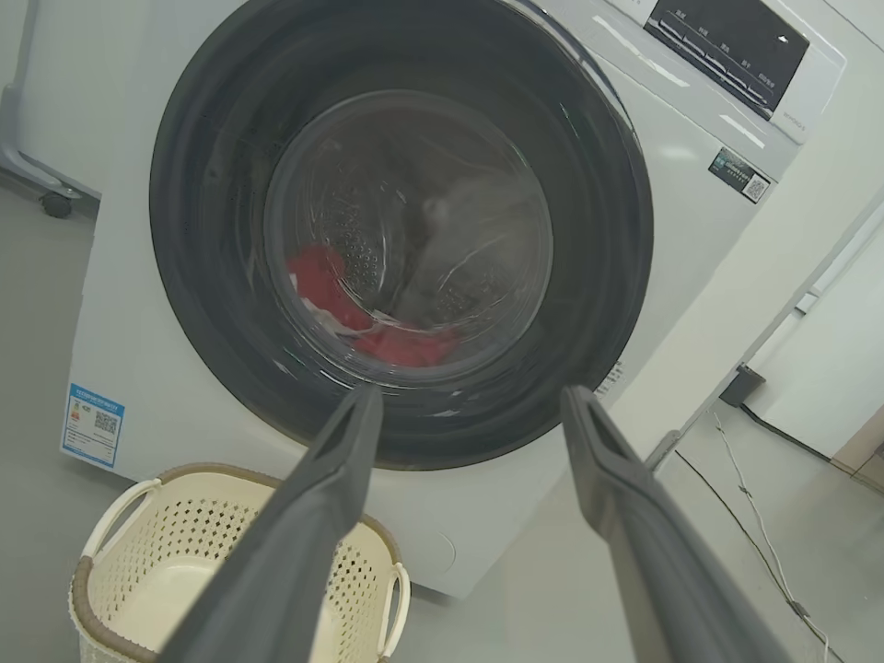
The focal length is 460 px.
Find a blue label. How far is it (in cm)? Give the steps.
Position in the image: (93, 424)
Endpoints: (65, 421), (121, 431)
Apparent span = sqrt((121 - 65)**2 + (431 - 421)**2) = 57 px
Physical span ~ 6.4 cm
Depth = focal length * physical span / apparent span = 460 * 6.4 / 57 = 51.6 cm
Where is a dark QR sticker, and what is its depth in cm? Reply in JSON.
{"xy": [738, 174], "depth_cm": 41.1}
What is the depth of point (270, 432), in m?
0.51
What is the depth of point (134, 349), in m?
0.46
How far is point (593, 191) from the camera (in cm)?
40.0
